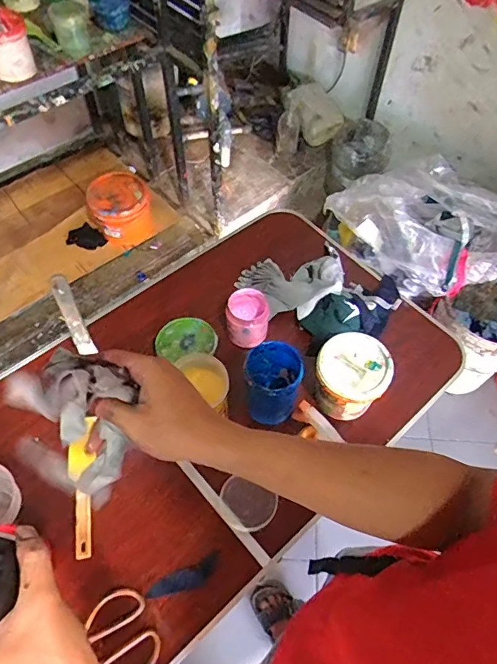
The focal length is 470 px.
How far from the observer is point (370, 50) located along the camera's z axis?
1.723 meters

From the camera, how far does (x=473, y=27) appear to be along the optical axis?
1365mm

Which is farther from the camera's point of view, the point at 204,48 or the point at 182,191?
the point at 182,191

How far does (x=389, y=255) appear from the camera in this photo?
139.8cm

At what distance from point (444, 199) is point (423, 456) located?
3.967 ft

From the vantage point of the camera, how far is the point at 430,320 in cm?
98.3

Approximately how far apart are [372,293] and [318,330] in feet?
0.526

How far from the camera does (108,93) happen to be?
6.996ft

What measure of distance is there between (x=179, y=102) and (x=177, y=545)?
5.875ft

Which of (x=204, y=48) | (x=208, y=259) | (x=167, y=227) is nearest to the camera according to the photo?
(x=208, y=259)

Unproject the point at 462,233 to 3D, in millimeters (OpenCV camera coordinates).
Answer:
(689, -314, 1478)

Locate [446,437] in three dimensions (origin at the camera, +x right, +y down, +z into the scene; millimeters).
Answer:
(688, 368, 1583)

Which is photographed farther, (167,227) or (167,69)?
(167,227)

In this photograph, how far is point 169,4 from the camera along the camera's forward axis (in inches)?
51.96

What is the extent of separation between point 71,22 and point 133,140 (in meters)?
0.817

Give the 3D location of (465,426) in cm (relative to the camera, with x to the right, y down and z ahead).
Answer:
(75.1, 32.6, 157.6)

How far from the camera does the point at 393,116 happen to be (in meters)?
1.898

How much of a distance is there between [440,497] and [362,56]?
6.074 ft

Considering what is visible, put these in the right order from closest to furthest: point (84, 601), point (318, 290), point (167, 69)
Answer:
point (84, 601) < point (318, 290) < point (167, 69)

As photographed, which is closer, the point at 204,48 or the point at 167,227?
the point at 204,48

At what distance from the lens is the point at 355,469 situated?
0.407 metres

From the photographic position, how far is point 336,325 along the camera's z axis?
3.121 feet

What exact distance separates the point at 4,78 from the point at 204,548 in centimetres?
129.6
